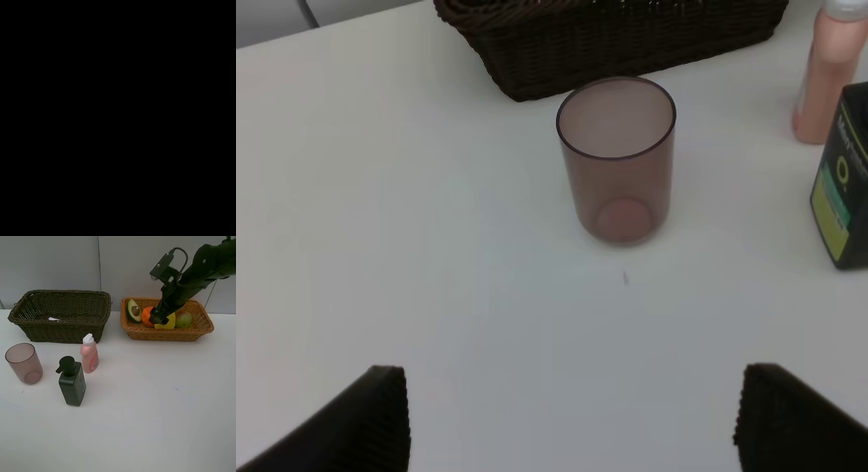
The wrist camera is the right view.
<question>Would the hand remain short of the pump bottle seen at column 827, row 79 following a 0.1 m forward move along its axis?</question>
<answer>yep</answer>
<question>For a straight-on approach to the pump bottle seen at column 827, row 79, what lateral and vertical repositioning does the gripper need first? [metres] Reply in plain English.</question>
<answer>Getting the TCP in line with the pump bottle seen at column 827, row 79 takes 0.171 m to the right and 0.019 m up.</answer>
